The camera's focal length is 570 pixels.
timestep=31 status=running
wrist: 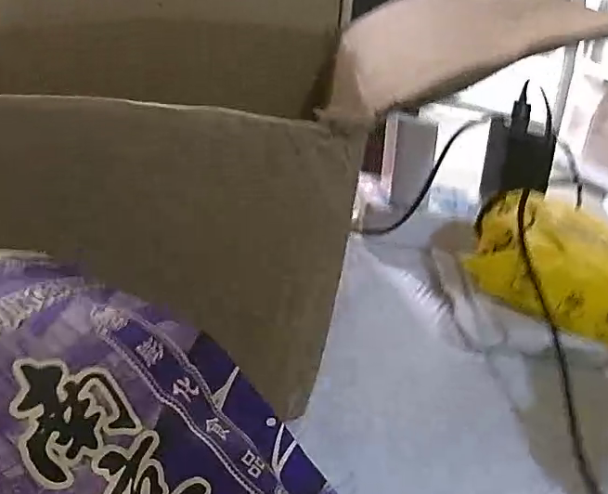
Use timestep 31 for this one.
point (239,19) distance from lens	0.375 meters
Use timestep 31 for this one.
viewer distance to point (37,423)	0.090 meters
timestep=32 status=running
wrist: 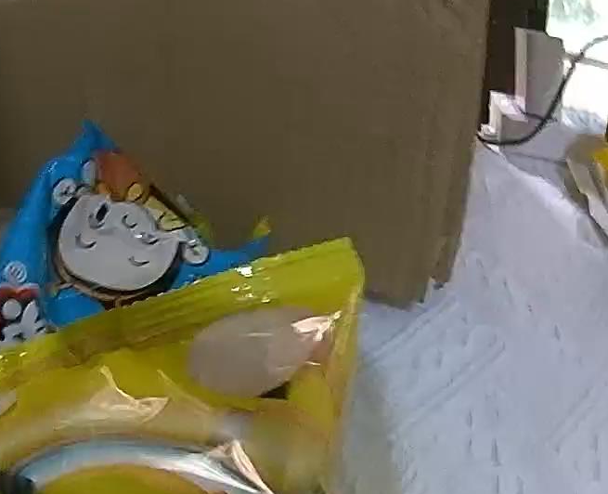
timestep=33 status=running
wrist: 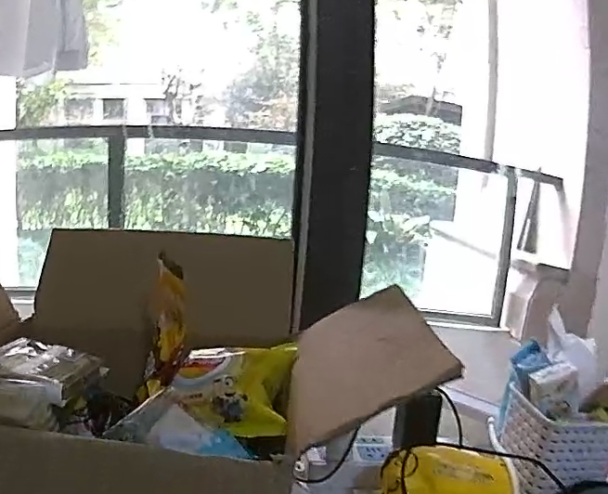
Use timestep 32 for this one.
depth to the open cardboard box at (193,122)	0.205 meters
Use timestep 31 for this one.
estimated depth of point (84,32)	0.371 meters
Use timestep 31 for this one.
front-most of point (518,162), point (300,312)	point (300,312)
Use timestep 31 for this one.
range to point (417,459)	0.224 meters
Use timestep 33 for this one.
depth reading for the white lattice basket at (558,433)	0.448 meters
